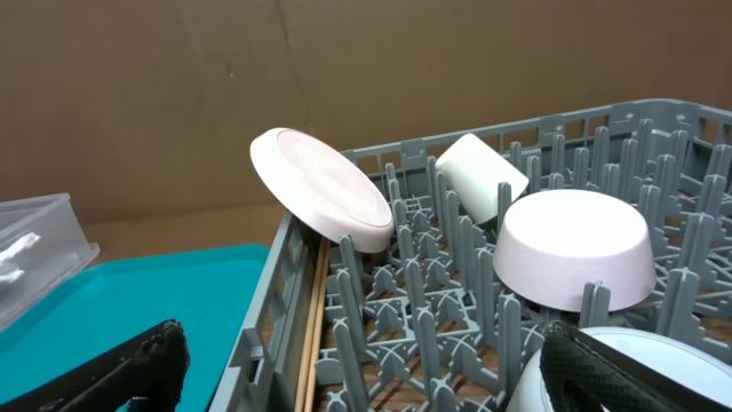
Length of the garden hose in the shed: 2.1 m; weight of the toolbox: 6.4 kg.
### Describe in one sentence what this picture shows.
Several pale dishes, including an upside-down bowl and a small cup, rest in a pronged dish rack beside a flat tray and a clear plastic container, with dark gripper fingers at the bottom edge.

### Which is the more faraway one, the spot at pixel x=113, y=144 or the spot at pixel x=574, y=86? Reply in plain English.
My answer is the spot at pixel x=113, y=144.

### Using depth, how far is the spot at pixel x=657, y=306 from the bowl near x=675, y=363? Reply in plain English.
Around 144 millimeters.

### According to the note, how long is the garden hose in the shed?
The garden hose is 2.1 m long.

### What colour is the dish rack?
The dish rack is grey.

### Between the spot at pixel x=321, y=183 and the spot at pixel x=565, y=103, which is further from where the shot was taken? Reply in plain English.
The spot at pixel x=565, y=103.

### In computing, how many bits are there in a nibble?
Four bits

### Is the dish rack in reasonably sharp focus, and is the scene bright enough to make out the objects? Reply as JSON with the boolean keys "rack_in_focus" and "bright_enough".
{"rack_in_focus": true, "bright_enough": true}

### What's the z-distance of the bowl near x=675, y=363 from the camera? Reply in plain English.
Around 162 millimeters.

